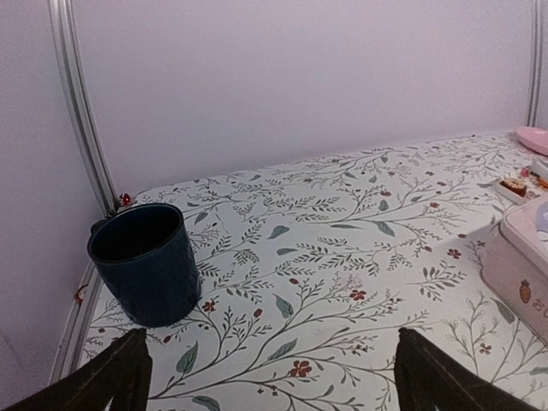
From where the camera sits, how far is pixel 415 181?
0.428 metres

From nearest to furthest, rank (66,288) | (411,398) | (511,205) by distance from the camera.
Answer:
(411,398)
(66,288)
(511,205)

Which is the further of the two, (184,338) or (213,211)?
(213,211)

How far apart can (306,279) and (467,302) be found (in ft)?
0.522

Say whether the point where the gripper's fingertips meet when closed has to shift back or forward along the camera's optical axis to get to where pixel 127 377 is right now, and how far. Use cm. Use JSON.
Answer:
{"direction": "back", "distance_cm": 1.9}

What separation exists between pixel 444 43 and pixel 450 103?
0.148 metres

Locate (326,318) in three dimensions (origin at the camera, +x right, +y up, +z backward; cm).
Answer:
(4.7, -10.1, -23.4)

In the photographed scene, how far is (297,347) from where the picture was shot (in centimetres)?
21.2

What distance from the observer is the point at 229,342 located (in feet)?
0.726

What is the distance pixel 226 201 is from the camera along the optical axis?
43.4 centimetres

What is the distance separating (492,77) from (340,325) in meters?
0.782

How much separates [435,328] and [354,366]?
79mm

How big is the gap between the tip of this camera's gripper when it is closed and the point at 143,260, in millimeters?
140

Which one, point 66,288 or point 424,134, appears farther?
point 424,134

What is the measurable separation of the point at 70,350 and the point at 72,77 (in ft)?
1.360

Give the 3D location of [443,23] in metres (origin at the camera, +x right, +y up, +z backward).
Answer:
(0.385, 0.400, -0.494)

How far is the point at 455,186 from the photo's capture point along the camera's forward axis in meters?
0.403

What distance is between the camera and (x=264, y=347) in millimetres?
216

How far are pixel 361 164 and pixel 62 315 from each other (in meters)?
0.515

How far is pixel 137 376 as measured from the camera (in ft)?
0.265

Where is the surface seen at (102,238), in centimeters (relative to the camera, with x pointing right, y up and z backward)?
(-15.6, -3.4, -23.8)

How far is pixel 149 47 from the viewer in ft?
1.357

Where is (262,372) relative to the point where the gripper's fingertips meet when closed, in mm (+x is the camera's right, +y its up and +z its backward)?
(-7, -77, -102)

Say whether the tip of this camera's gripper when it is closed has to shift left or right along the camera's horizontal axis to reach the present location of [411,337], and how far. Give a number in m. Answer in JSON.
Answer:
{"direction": "right", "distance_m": 0.046}

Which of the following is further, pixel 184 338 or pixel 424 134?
pixel 424 134

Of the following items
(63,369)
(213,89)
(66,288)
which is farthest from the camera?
(213,89)

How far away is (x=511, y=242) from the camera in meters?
0.194
